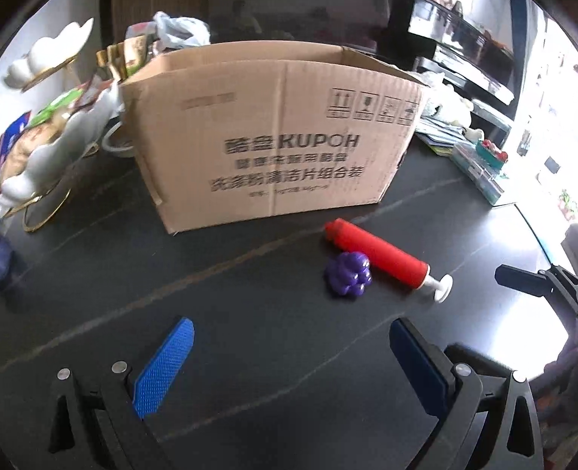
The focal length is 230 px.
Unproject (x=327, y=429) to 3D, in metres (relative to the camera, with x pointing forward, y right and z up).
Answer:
(0.121, 0.027, -0.136)

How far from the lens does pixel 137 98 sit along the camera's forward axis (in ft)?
0.33

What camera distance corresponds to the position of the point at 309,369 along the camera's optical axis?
0.15 m

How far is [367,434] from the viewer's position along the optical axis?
4.60 inches

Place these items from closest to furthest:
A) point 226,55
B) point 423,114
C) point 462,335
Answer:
point 462,335 < point 226,55 < point 423,114

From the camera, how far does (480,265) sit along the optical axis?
218 millimetres

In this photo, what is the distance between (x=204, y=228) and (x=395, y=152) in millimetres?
198

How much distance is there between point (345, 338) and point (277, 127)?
0.539 ft

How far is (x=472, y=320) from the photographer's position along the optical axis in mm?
175

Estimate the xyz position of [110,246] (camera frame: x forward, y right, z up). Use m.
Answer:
(0.198, -0.192, -0.008)

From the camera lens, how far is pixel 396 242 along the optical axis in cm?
22.7

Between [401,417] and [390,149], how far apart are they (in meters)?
0.23

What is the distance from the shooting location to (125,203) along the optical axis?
236 mm

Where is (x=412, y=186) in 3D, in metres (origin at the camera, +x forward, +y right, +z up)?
(0.293, 0.174, 0.072)

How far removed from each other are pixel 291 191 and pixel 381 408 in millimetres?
198

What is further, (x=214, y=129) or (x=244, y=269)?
(x=244, y=269)

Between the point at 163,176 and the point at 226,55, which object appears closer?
the point at 163,176

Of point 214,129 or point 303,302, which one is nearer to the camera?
point 214,129

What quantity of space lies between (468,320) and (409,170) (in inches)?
9.20

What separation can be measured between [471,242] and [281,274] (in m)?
0.25

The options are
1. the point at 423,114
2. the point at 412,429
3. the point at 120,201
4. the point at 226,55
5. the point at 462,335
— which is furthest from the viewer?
the point at 423,114

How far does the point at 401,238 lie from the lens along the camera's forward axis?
0.23m

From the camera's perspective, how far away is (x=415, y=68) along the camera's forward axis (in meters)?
1.07
